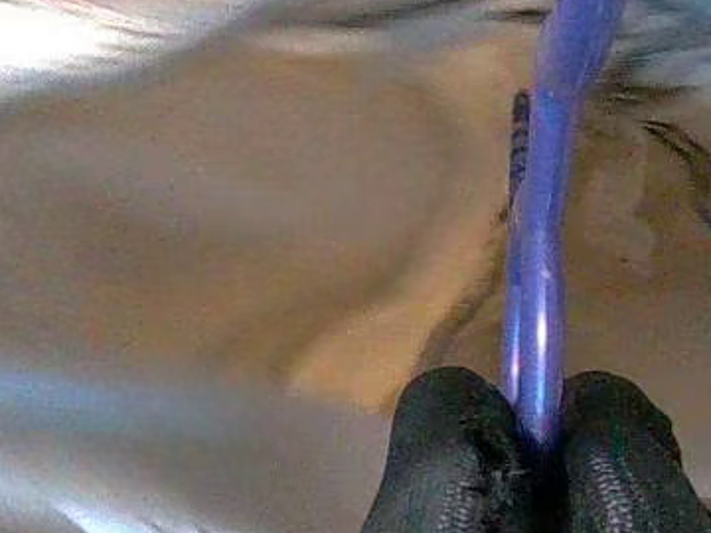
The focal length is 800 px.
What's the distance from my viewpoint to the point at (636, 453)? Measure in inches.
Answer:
3
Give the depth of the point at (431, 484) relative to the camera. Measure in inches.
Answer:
3
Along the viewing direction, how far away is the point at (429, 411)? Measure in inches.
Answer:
3
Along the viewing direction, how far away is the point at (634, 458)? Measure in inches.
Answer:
3
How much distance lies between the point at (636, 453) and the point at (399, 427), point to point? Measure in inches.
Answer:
1
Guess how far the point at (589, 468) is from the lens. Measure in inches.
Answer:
3
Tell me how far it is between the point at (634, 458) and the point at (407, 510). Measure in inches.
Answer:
1
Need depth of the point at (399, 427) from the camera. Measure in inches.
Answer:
3
